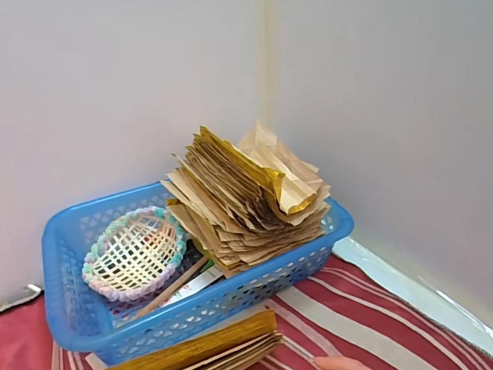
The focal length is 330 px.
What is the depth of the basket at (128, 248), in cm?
43.2
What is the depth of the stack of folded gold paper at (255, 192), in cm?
41.9
